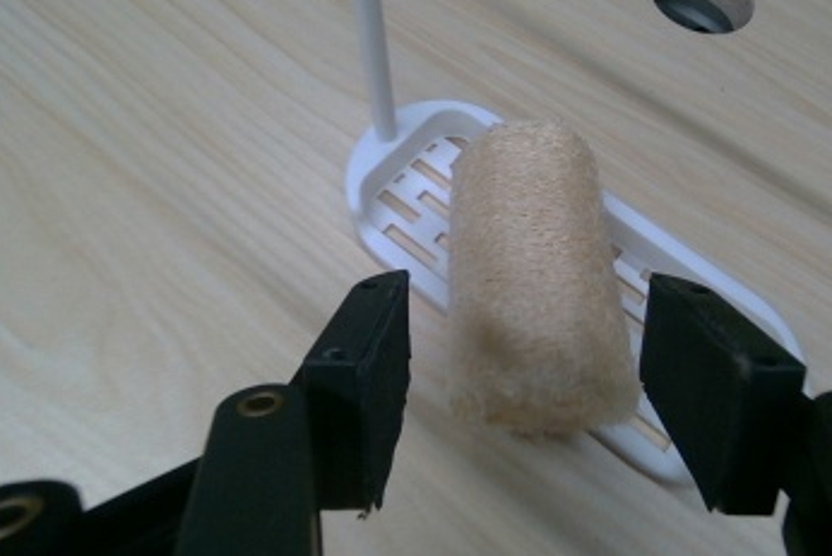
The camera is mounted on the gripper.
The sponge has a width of 1.7 inches.
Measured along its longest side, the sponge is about 3.3 inches.
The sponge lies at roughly 4.7 inches from the camera.
